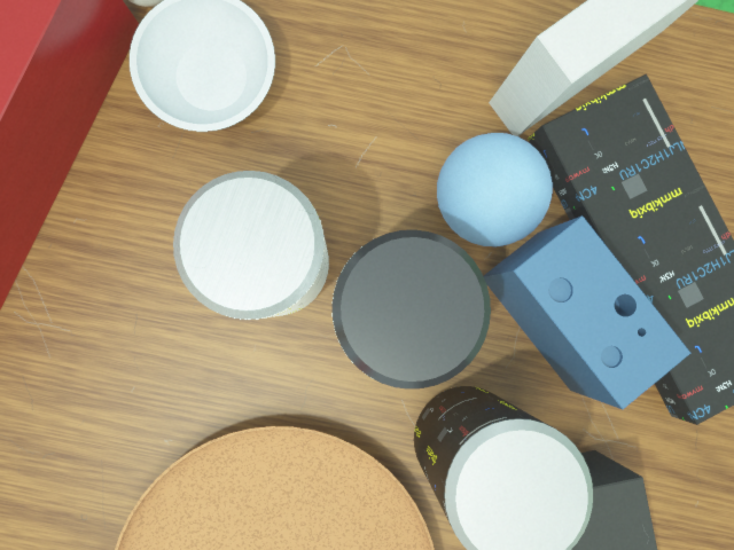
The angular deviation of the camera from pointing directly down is 4 degrees.
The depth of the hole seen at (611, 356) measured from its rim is 3 mm.
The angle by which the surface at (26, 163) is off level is 90 degrees.
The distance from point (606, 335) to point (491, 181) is 101 mm.
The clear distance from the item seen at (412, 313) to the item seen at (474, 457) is 24 mm.
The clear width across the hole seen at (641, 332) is 5 mm.
